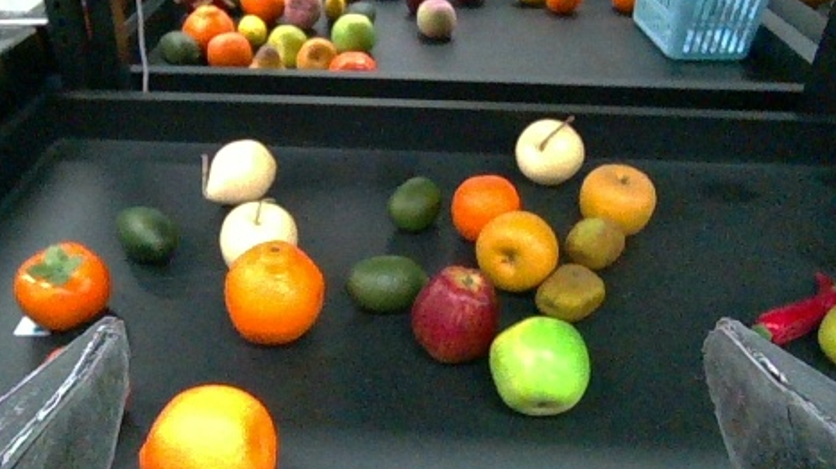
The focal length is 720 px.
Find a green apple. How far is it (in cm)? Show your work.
Pixel: (539, 366)
Edge pixels: (524, 319), (556, 414)
Span in the image = √((556 - 524)² + (414 - 319)²) = 100 px
Real span ≈ 8.2 cm
Distance = focal length · real span / span in the image = 720 · 8.2 / 100 = 59.0 cm
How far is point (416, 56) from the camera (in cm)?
143.3
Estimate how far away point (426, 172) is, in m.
0.994
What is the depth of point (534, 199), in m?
0.938
